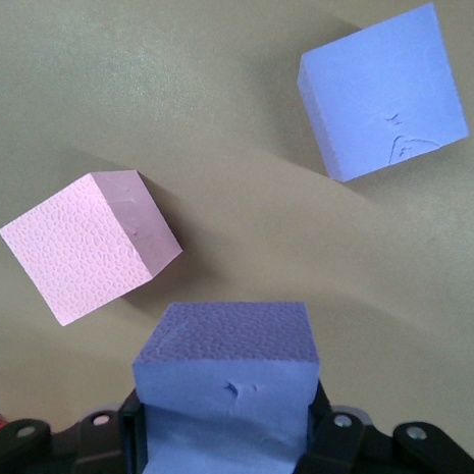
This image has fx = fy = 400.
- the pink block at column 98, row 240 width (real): 82 mm
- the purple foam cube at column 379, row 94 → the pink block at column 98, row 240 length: 151 mm
